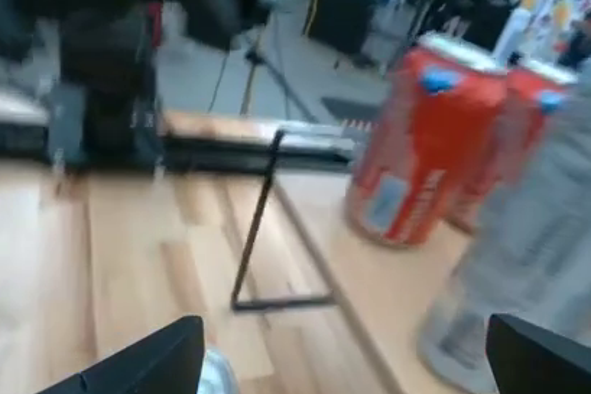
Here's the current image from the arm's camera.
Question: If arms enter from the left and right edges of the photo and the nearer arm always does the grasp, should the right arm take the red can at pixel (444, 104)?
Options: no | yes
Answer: yes

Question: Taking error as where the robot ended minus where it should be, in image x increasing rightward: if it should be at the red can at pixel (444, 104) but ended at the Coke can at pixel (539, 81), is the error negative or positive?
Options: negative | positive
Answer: positive

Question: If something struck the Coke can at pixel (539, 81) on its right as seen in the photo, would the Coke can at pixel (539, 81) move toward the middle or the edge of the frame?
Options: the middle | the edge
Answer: the middle

